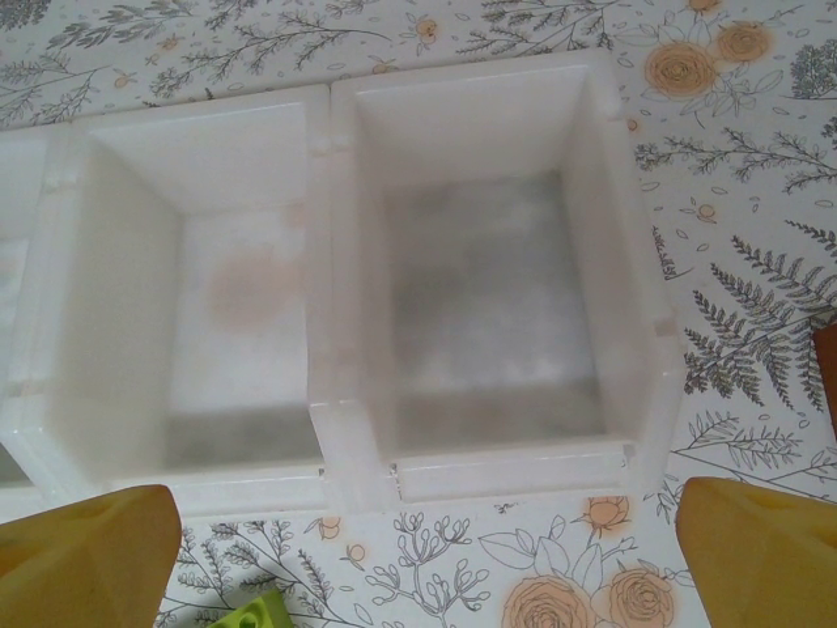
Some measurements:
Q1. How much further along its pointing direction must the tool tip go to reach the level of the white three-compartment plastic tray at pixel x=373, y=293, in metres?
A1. 0.126 metres.

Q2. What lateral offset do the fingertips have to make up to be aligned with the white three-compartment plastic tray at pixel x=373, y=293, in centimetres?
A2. Left 2.0 centimetres.

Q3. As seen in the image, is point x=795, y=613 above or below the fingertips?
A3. Below.

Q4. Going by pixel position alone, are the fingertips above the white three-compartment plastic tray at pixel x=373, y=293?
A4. No.

